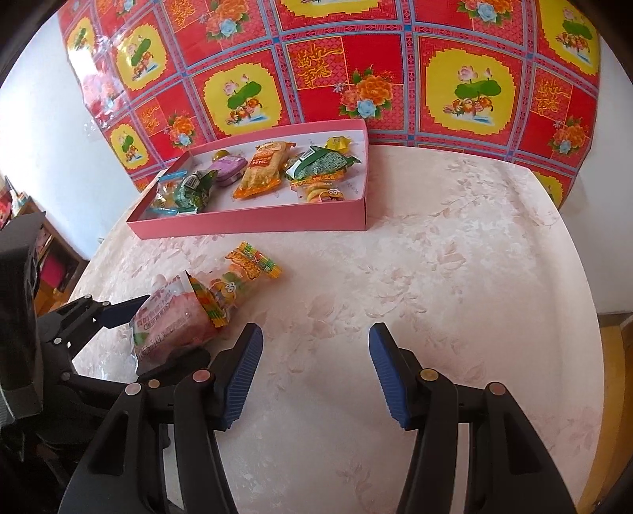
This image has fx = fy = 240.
Can you tell how far the surface at (389,270) is from the camera?
(A) 16 centimeters
(B) 23 centimeters
=> A
Compute the depth of the surface at (364,311) in camera coordinates.
(A) 15 centimeters
(B) 7 centimeters
=> A
Which of these two is further from the camera: the surface at (470,231), the surface at (304,431)?
(A) the surface at (470,231)
(B) the surface at (304,431)
=> A
From the camera's point of view, is the surface at (408,378) or the surface at (379,394) farther away?
(A) the surface at (379,394)
(B) the surface at (408,378)
=> A
Estimate how far from the lens the surface at (225,128) is.
(A) 13 centimeters
(B) 45 centimeters
(C) 30 centimeters
(D) 20 centimeters
=> C
How far would I have to move to get from the surface at (389,270) to the surface at (304,431) in a straight line?
(A) 23 centimeters
(B) 12 centimeters
=> B
The surface at (408,378) and the surface at (470,231): distance?
(A) 21 centimeters
(B) 10 centimeters
(C) 15 centimeters
=> C
How far is the surface at (364,311) from the surface at (225,128)?
(A) 53 centimeters
(B) 20 centimeters
(C) 12 centimeters
(D) 32 centimeters
=> D
